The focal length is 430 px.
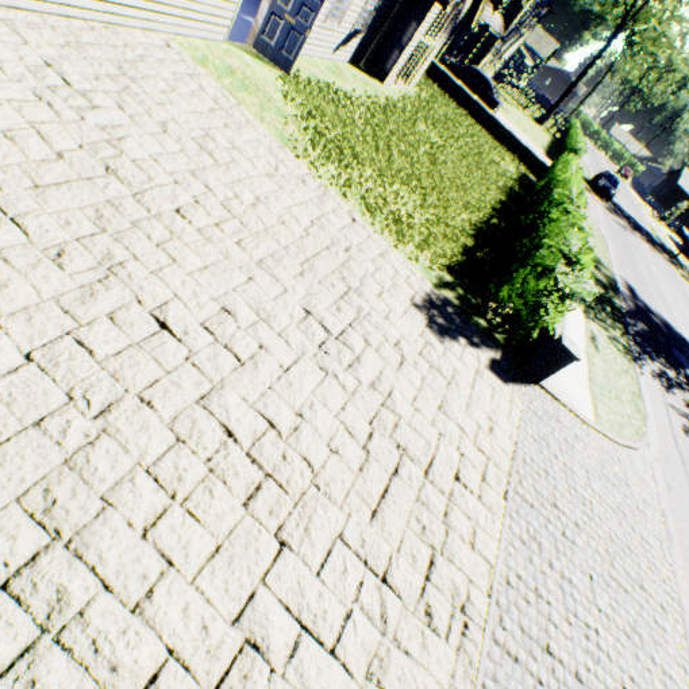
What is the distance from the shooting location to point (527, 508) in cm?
605

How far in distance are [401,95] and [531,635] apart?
18.7 m

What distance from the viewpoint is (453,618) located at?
4317 mm

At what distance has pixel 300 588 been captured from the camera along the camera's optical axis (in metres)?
3.60

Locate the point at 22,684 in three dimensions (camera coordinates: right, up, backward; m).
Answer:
(-1.83, -1.93, -2.34)

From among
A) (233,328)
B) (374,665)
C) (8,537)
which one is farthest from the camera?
(233,328)

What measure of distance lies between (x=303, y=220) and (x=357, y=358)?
9.18ft

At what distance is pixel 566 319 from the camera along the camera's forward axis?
30.5 feet

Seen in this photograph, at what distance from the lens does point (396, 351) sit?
6.53 metres

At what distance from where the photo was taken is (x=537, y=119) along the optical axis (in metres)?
47.3

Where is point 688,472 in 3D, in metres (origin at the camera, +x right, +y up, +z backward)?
(7.85, -2.93, -10.40)

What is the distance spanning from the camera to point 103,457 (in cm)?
329

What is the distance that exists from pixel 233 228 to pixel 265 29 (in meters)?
7.76

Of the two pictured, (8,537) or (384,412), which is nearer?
(8,537)

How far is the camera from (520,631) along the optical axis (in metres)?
4.69

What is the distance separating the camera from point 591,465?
7.77m

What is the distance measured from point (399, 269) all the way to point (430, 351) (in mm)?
1941

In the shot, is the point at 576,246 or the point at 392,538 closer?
the point at 392,538

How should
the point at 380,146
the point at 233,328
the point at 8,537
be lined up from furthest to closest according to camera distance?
the point at 380,146 → the point at 233,328 → the point at 8,537

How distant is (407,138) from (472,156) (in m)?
4.86

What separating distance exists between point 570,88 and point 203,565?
55.7 metres

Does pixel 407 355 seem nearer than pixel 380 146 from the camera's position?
Yes

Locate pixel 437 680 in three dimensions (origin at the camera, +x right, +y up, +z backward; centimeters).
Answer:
(80, -294, -383)
